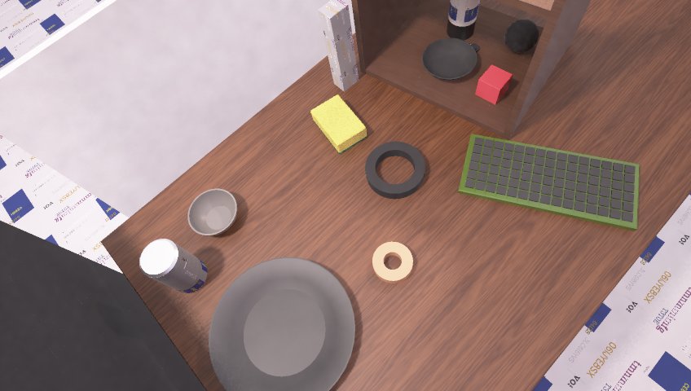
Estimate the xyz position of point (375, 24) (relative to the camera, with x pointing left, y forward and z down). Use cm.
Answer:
(-6.2, 87.1, -35.4)

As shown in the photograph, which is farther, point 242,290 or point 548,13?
point 242,290

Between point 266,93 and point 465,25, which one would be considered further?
point 266,93

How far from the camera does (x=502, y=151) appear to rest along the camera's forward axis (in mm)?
802

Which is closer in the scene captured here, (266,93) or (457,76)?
(457,76)

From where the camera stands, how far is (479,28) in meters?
0.945

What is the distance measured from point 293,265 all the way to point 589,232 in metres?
0.523

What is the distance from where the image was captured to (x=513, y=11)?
971 millimetres

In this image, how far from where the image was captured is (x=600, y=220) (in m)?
0.726

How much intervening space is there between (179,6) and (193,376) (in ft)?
2.711

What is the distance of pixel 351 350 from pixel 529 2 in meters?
0.574

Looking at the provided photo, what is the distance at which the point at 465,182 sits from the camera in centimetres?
78.5

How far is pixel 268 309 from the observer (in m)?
0.740

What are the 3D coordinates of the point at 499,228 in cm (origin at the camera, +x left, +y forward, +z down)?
(-27.8, 75.5, 5.9)

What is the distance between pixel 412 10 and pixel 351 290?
66.7cm

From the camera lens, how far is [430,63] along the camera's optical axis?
2.983 feet

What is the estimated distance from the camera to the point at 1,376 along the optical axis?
42.3 cm
